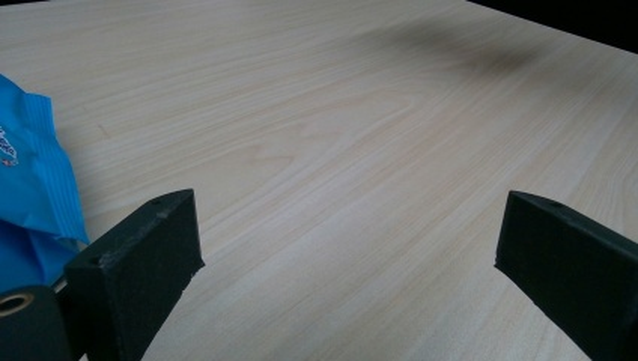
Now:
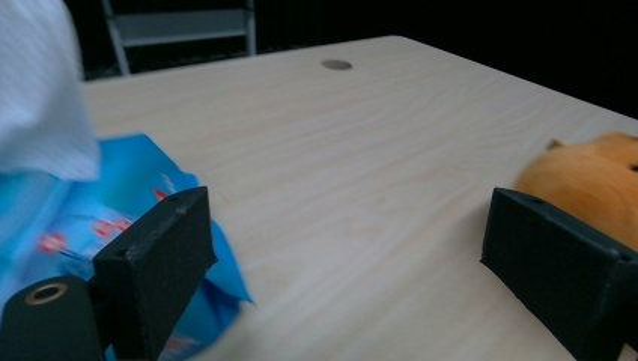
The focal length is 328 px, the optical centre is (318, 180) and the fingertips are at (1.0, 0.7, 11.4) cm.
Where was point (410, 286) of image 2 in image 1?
[319, 217]
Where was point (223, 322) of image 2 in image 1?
[42, 267]
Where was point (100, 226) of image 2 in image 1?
out of view
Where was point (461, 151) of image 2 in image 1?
[405, 74]
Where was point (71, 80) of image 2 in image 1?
out of view
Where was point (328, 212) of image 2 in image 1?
[233, 141]
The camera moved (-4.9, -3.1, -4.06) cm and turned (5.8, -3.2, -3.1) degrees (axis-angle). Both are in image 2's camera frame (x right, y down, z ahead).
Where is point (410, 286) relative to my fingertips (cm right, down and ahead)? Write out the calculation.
Same point in image 1: (319, 217)
Lens distortion: small
With the camera's turn undone = (319, 217) rotated by (-5.8, 3.2, 3.1) degrees = (335, 252)
Disparity in x = 335 - 410 = -75 px
Pixels from centre = 335 - 318 = 17 px
Depth = (focal length × move right - pixels from centre × move ahead) / disparity = (328 × (-4.9) - 17 × (-4.06)) / (-75) = (-1607.2 - (-69.02)) / (-75) = -1538.18 / (-75) = 20.5 cm
Right of the camera = (x - centre x) × depth / focal length = (410 - 318) × 20.5 / 328 = 5.8 cm
Down from the camera = (y - centre y) × depth / focal length = (286 - 180) × 20.5 / 328 = 6.6 cm
Offset = (right, down, depth) - fingertips = (5.8, 6.6, 20.5) - (1.0, 0.7, 11.4) = (4.8, 5.9, 9.1) cm
Between the fingers? no
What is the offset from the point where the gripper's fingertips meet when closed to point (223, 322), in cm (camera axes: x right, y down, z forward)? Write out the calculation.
Same point in image 1: (42, 267)
Lens distortion: small
With the camera's turn undone = (42, 267) rotated by (-5.8, 3.2, 3.1) degrees = (59, 284)
Disparity in x = 59 - 223 = -164 px
Pixels from centre = 59 - 318 = -259 px
Depth = (focal length × move right - pixels from centre × move ahead) / disparity = (328 × (-4.9) - (-259) × (-4.06)) / (-164) = (-1607.2 - 1051.54) / (-164) = -2658.74 / (-164) = 16.2 cm
Right of the camera = (x - centre x) × depth / focal length = (223 - 318) × 16.2 / 328 = -4.7 cm
Down from the camera = (y - centre y) × depth / focal length = (322 - 180) × 16.2 / 328 = 7.0 cm
Offset = (right, down, depth) - fingertips = (-4.7, 7.0, 16.2) - (1.0, 0.7, 11.4) = (-5.7, 6.3, 4.8) cm
Between the fingers? no
